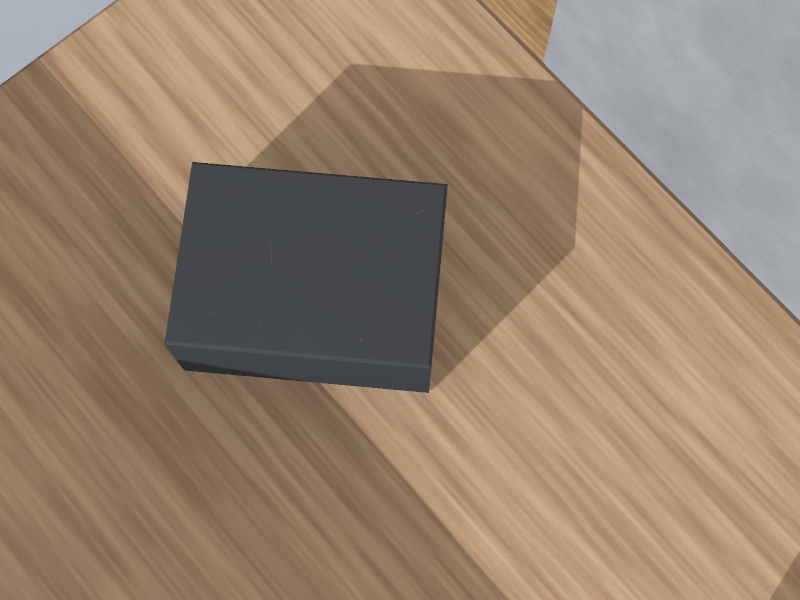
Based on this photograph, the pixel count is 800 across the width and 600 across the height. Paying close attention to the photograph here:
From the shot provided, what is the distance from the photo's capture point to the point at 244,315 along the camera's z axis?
291 millimetres

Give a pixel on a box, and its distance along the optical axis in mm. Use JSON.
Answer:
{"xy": [308, 277], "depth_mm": 293}

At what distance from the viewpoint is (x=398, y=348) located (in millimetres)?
288

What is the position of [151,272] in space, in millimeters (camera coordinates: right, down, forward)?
(-66, -7, 325)

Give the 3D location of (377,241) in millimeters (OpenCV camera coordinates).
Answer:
(-5, -14, 296)

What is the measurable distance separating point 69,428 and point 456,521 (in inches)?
4.01

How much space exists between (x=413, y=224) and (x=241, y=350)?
0.052m

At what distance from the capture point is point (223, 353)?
29.3cm

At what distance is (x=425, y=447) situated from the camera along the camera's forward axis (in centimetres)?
31.1

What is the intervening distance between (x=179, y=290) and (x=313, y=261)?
0.108ft

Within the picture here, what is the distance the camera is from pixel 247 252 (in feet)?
0.969

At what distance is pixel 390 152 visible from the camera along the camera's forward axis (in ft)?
1.096

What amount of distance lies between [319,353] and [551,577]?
81 millimetres

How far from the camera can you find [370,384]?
1.021 feet

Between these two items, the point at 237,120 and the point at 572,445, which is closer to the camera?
the point at 572,445

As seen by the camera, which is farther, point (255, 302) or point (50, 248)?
point (50, 248)

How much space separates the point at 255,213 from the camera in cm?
29.8
